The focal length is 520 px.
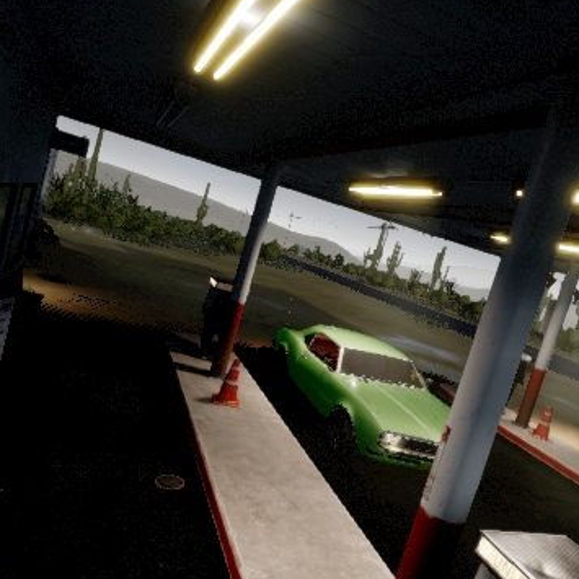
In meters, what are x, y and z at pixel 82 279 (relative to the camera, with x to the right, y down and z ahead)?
(-6.14, -0.29, 15.61)

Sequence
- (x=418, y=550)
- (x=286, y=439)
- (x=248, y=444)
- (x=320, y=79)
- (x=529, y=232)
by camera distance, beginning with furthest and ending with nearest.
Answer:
(x=286, y=439) → (x=248, y=444) → (x=320, y=79) → (x=418, y=550) → (x=529, y=232)

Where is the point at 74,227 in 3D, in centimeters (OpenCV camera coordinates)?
(-1492, -430, 3654)

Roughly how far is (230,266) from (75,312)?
1018 inches

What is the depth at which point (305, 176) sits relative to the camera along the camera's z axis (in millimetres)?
12079

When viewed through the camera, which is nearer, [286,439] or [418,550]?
[418,550]

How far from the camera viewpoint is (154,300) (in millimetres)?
15665

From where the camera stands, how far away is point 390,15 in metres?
3.02

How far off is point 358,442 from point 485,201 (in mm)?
4311

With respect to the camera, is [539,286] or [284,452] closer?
[539,286]

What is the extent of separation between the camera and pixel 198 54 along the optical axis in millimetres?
4482

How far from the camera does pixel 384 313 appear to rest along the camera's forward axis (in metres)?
31.3

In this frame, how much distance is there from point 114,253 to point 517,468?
20630 mm

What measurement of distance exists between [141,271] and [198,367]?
12807 mm

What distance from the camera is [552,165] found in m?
2.84

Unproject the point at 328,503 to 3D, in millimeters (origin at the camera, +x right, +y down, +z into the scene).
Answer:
(438, 2378, 5776)

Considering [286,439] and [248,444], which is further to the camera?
[286,439]

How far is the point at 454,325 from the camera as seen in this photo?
3531 centimetres

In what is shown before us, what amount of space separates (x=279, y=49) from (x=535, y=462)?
934 centimetres

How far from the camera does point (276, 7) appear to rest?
114 inches

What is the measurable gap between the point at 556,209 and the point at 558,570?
6.04ft

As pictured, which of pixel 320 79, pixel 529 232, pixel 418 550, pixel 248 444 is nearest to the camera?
pixel 529 232

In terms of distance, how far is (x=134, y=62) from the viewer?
5947 millimetres
